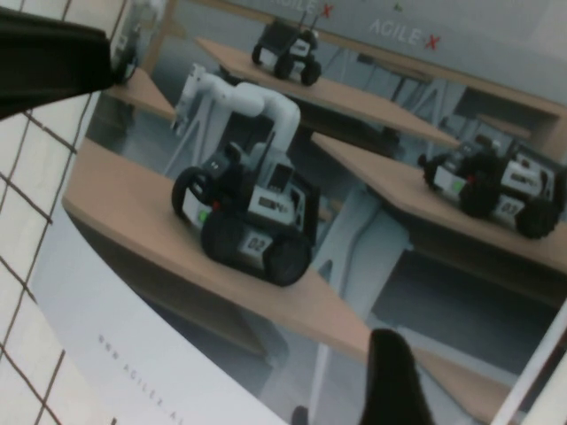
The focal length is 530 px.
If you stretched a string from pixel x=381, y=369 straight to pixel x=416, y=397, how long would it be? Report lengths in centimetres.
0.9 centimeters
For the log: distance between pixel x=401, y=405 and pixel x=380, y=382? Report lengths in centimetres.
0.7 centimeters
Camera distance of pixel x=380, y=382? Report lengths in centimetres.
9.0 centimeters
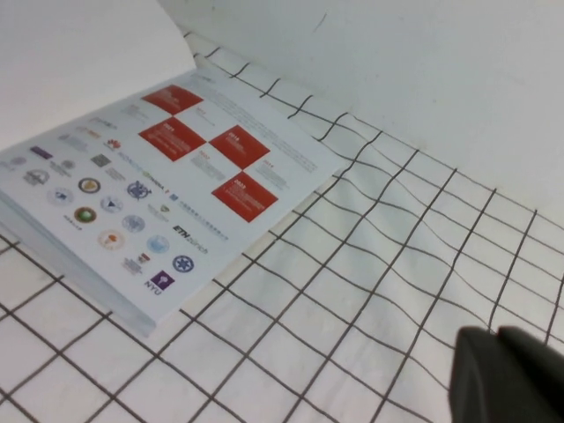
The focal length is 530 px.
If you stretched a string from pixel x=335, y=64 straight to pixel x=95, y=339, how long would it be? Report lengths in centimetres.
39.8 centimeters
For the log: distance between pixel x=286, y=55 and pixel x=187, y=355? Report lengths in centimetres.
38.9 centimeters
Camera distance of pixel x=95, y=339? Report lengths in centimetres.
35.8 centimeters
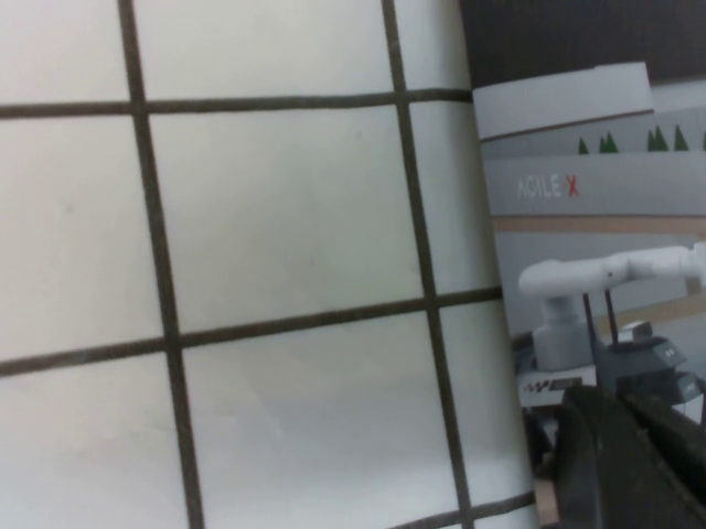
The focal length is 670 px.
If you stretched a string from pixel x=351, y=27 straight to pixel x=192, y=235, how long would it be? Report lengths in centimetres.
6.8 centimeters
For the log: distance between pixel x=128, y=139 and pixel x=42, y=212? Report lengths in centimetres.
2.3 centimeters
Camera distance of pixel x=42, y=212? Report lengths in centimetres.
14.1 centimeters
